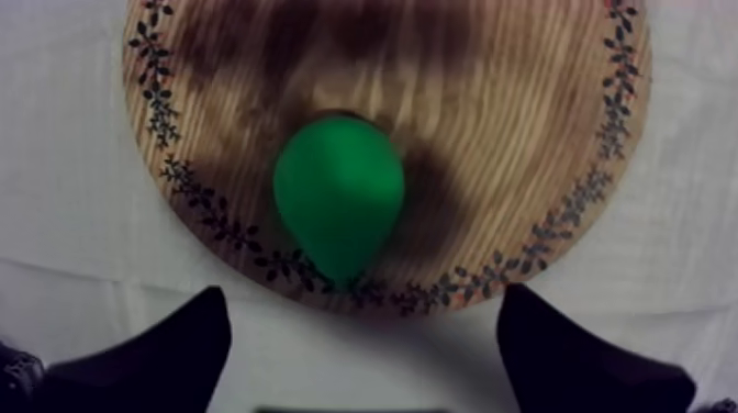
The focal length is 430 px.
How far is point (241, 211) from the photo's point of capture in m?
0.232

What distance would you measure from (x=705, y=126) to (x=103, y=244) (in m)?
0.415

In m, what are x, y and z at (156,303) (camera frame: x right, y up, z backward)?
(-0.152, -0.065, -0.256)

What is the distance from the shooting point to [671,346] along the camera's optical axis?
266 millimetres

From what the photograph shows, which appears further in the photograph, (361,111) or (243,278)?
(243,278)

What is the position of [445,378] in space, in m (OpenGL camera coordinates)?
(0.043, -0.113, -0.268)

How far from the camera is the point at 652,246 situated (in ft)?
0.800

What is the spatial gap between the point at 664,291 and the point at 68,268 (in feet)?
1.421

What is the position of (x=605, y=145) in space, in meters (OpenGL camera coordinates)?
(0.127, 0.036, -0.216)

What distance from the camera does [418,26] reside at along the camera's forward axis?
210mm

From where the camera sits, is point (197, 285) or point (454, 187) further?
point (197, 285)

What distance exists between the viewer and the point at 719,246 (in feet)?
0.804

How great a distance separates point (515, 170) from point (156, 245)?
222 millimetres

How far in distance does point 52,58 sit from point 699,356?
1.774 feet

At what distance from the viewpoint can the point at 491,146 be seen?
8.88 inches

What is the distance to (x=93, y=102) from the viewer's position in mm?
220

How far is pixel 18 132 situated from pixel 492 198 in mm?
328

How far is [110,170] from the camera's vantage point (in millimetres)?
232

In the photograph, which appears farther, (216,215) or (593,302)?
(593,302)

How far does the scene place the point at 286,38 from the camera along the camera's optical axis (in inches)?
8.35

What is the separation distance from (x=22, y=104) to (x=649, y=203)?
43.4 cm
